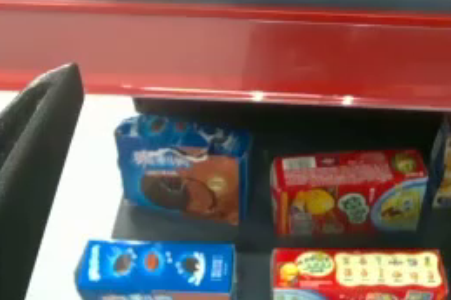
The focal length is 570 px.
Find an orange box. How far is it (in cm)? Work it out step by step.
Position in the image: (363, 288)
Edges: (273, 289), (446, 291)
Apparent size = sqrt((446 - 273)^2 + (291 - 289)^2) = 173 px
Physical size: about 13.6 cm
Depth = focal length * physical size / apparent size = 570 * 13.6 / 173 = 44.8 cm
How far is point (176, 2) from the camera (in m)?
0.21
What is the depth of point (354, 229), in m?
0.55
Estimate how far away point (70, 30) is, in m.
0.22
